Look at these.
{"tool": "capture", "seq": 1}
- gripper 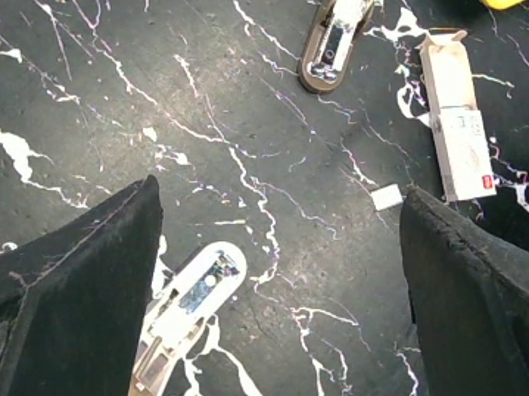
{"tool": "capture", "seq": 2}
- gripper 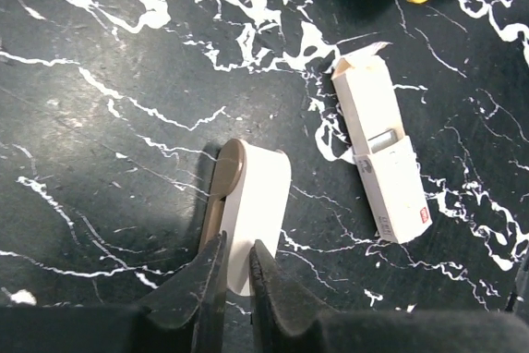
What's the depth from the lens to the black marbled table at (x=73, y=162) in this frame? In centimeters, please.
14.9 centimetres
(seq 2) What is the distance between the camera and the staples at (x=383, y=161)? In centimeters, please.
19.3 centimetres
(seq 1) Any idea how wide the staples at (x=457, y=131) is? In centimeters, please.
3.2 centimetres
